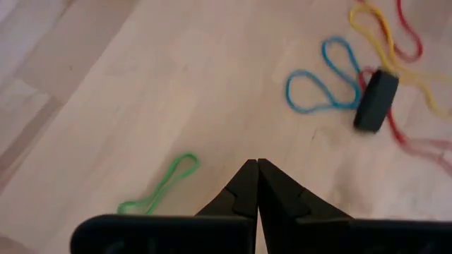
From the image, estimate how long the small black block really is. [mm]
Answer: 57 mm.
Depth reading at the small black block, in mm?
Answer: 205 mm.
